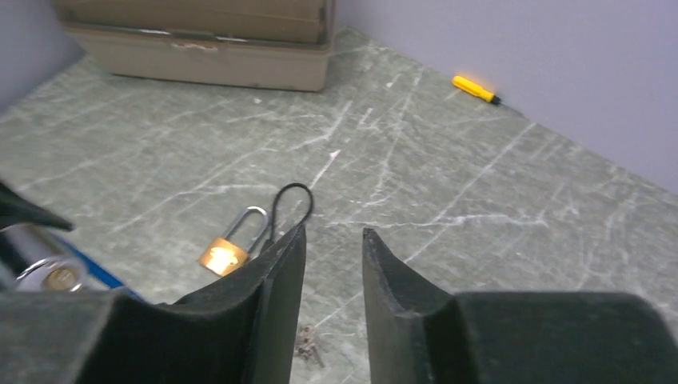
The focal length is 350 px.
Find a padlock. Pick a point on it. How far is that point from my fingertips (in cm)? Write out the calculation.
Where the fingertips would meet: pixel (331, 234), depth ~ 14.9 cm
Padlock: pixel (225, 256), depth ~ 48.8 cm
Forward = object depth - fingertip depth = 48.8 - 14.9 = 33.9 cm
Right of the fingertips ~ -16.4 cm
Down from the fingertips ~ 7.4 cm
Straight-line distance = sqrt(forward**2 + right**2 + down**2) = sqrt(33.9**2 + (-16.4)**2 + 7.4**2) = 38.4 cm
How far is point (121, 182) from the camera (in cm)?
54.1
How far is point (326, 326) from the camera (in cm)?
47.3
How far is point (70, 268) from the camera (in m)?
0.150
